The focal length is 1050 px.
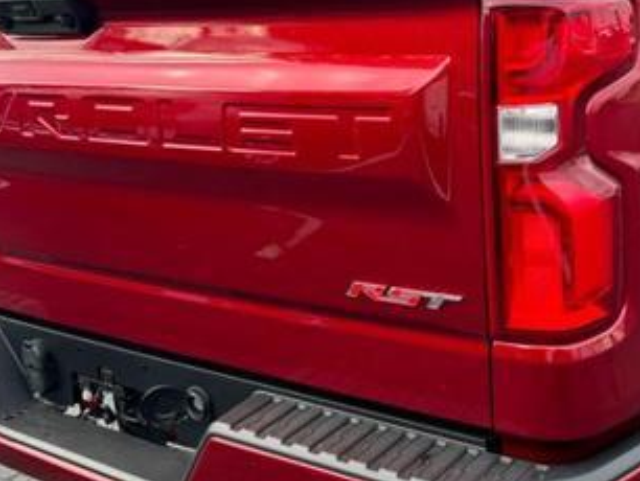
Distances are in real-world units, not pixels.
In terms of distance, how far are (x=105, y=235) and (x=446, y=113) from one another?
2.98 ft

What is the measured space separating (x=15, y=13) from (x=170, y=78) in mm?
445

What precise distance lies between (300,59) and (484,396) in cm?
63

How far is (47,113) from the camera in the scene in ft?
7.06

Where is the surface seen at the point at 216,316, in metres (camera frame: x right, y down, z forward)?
(-0.20, 0.15, 2.05)

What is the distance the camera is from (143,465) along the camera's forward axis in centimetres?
219

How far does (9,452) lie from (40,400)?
0.56 feet

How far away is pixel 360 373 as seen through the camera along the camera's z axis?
1.83 m

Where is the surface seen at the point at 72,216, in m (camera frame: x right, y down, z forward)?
(-0.52, -0.05, 2.26)

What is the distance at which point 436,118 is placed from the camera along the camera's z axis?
1588mm

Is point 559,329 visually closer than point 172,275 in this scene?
Yes

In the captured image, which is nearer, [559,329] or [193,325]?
[559,329]

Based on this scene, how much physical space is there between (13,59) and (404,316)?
1.04m

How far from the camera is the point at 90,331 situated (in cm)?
234

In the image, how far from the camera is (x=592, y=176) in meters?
1.56

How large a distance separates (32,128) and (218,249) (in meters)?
0.50

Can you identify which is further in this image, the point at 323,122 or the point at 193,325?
the point at 193,325

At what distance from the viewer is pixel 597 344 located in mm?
1610

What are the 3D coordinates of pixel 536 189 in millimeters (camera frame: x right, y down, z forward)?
(325, -77, 1556)

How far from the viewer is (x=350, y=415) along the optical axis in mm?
1872

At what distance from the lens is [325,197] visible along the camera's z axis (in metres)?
1.76
